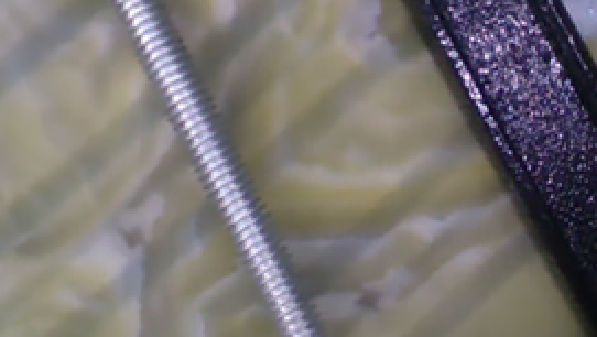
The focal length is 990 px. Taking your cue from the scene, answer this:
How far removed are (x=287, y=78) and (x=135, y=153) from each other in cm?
5.7

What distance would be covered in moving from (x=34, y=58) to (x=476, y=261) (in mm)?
163

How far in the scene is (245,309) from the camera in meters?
0.338

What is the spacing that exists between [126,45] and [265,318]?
103 mm

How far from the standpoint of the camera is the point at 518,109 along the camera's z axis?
320 millimetres

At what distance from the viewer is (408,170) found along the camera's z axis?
1.103ft

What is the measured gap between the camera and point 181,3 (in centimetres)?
34.5

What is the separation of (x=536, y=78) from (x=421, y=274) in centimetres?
7.6

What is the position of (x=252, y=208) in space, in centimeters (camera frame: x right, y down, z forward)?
(-1.4, 1.3, 32.0)

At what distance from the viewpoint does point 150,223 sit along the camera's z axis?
342 mm

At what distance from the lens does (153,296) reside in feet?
1.117

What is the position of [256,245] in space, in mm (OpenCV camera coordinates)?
(-13, 24, 319)

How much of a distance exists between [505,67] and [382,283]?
8.3 cm

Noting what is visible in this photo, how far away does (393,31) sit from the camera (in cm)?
33.9

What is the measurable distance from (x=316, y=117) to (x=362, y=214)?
0.036 m

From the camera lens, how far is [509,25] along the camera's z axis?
1.058 feet

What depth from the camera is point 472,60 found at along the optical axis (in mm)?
323

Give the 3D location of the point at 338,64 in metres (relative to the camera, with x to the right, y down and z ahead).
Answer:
(0.014, -0.035, 0.340)
